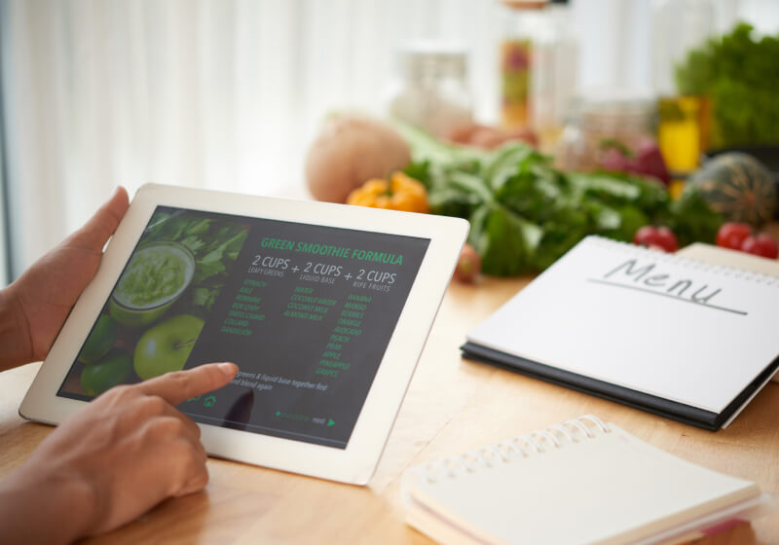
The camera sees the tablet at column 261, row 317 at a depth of 74.2 cm.
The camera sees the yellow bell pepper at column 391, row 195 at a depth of 110.1 cm.
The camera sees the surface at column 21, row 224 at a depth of 134.2 cm.
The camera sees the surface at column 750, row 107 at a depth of 146.9 cm.
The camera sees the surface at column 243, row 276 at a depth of 75.9 cm.
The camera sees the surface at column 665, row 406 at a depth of 75.1 cm.
